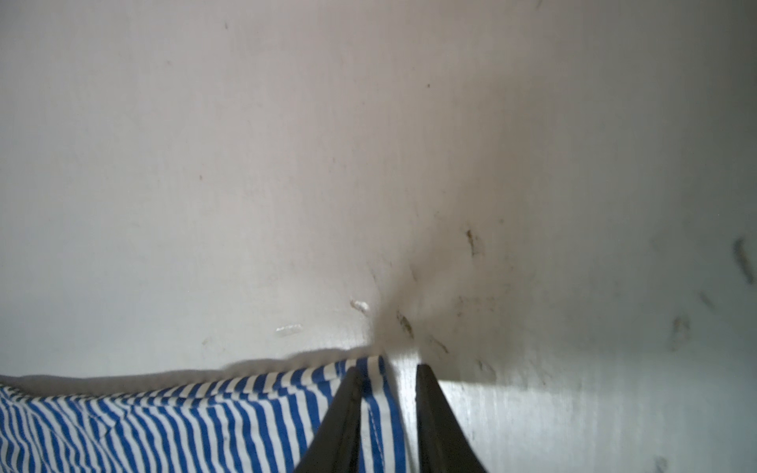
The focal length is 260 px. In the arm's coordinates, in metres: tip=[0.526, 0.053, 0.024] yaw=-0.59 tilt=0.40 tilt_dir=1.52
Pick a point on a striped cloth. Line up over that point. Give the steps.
Striped cloth: at (240, 424)
Going straight down, the gripper lands at: (386, 367)
Offset right in the image: about -0.071 m
Offset up in the image: about -0.038 m
Image right, in the arm's axes = (cos(yaw), sin(yaw)) = (cos(-0.59), sin(-0.59)) = (0.831, -0.556)
Image up, in the arm's axes = (-sin(yaw), cos(yaw)) = (0.556, 0.831)
Move = offset right * image right + offset up * image up = -0.071 * (0.831, -0.556) + (-0.038) * (0.556, 0.831) = (-0.080, 0.008) m
Target = tip + move = (0.526, 0.053) + (-0.080, 0.008) = (0.446, 0.061) m
Distance to move = sqrt((-0.080)^2 + 0.008^2) = 0.080 m
Already lined up (within 0.02 m)? 0.080 >= 0.02, so no
